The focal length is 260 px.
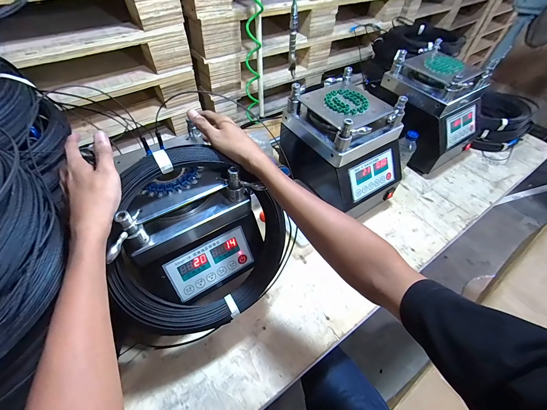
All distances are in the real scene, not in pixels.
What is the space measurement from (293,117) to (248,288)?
0.427 metres

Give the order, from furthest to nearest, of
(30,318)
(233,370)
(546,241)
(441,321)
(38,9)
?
(546,241)
(38,9)
(233,370)
(30,318)
(441,321)

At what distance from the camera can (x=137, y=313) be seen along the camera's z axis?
375 millimetres

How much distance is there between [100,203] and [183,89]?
692mm

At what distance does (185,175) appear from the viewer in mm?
437

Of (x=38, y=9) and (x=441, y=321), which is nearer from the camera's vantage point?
(x=441, y=321)

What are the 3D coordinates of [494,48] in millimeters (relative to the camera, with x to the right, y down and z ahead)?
(1532, -1090, 1773)

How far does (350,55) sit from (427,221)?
92.9 centimetres

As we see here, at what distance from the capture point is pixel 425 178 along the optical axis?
2.798ft

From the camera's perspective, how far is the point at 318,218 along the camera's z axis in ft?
1.168

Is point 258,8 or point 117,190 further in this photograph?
point 258,8

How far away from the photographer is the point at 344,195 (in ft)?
1.998

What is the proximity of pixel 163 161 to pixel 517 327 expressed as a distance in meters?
0.442

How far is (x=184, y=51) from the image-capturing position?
0.805 meters

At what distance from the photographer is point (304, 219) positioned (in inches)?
14.55

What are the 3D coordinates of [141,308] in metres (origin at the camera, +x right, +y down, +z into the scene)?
(-0.199, 0.155, 0.384)

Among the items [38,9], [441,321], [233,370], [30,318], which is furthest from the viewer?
[38,9]

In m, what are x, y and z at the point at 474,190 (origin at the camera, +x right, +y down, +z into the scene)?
(0.658, -0.049, 0.837)

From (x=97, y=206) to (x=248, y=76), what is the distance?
901 mm

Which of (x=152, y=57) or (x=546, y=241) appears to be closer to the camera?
(x=152, y=57)

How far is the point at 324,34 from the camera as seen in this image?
1058mm

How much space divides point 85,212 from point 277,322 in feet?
1.384

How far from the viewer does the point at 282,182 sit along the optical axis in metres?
0.381
